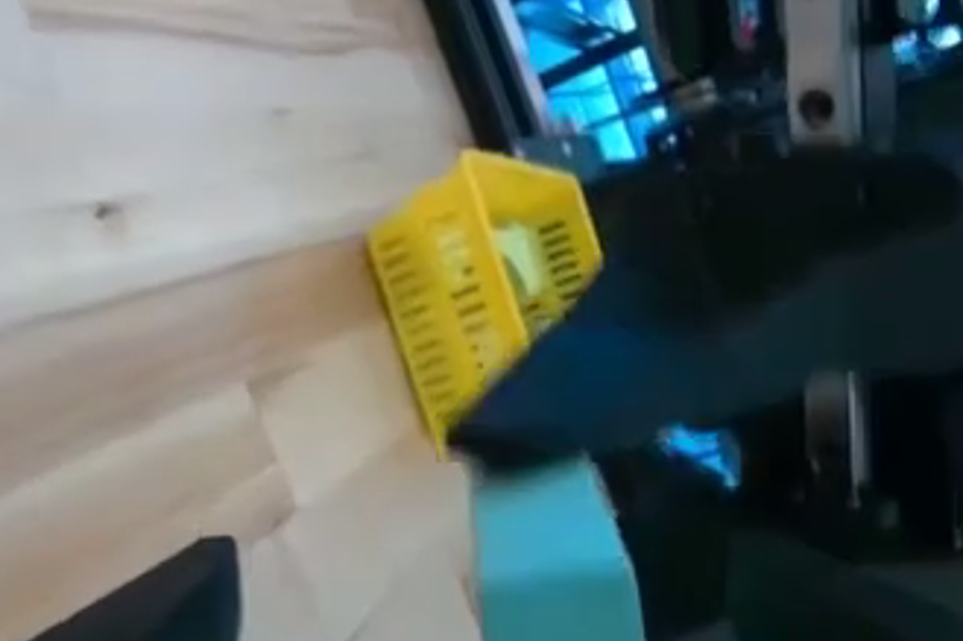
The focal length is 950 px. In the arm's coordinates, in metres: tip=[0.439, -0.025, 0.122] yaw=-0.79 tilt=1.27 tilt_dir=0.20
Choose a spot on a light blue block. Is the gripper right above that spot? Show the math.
Light blue block: at (560, 619)
Spot straight below the gripper: (486, 580)
Error right in the image ≈ -0.003 m
Error up in the image ≈ -0.008 m
Image right, in the arm's axes = (cos(yaw), sin(yaw)) = (cos(-0.79), sin(-0.79)) = (0.704, -0.710)
Image up, in the arm's axes = (-sin(yaw), cos(yaw)) = (0.710, 0.704)
Move = error right × image right + error up × image up = -0.003 × (0.704, -0.710) + (-0.008) × (0.710, 0.704) = (-0.008, -0.004) m
New position = tip + move = (0.439, -0.025) + (-0.008, -0.004) = (0.431, -0.029) m
Length of the move = √((-0.008)² + (-0.004)²) = 0.009 m
Lined up (within 0.02 m)? 0.009 < 0.02, so yes
